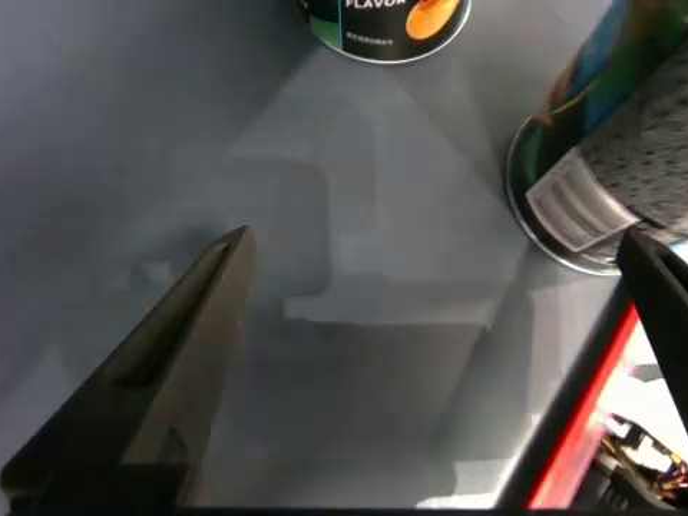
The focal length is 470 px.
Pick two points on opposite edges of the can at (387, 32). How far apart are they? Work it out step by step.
Physical size ≈ 5.3 cm
Endpoints: (313, 32), (457, 32)
Size in pixels = 457 - 313 = 144 px
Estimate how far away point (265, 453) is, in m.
0.14
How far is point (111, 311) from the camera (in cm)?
14.8
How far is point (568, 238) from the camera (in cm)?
14.8
